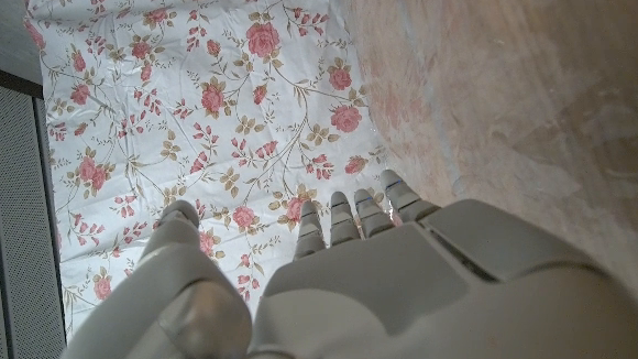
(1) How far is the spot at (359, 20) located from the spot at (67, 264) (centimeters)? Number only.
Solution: 86.1
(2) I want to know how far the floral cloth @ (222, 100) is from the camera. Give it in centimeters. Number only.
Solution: 59.9
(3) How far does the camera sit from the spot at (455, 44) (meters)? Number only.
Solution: 0.188
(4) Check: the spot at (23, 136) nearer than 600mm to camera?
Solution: no
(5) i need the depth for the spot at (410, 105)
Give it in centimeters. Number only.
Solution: 30.5
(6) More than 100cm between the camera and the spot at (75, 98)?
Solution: no
